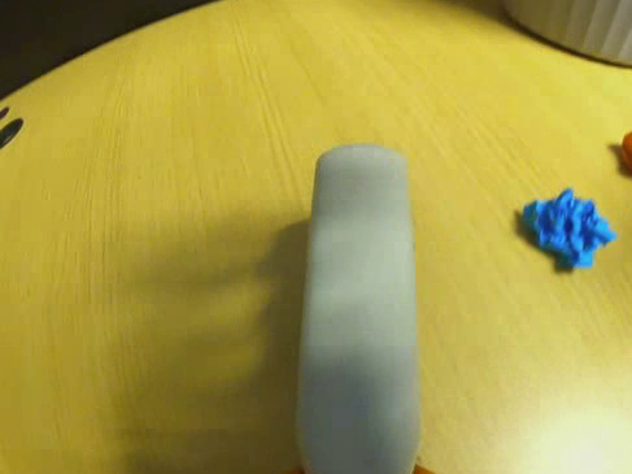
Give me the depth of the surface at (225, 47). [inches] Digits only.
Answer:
13.5
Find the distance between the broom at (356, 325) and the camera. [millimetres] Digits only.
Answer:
113
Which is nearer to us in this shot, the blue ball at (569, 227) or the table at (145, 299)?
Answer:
blue ball
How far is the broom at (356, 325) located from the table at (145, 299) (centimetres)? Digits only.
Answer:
14.6
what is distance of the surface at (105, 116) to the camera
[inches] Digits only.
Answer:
12.6
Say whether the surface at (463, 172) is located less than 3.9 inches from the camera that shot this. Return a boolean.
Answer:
false
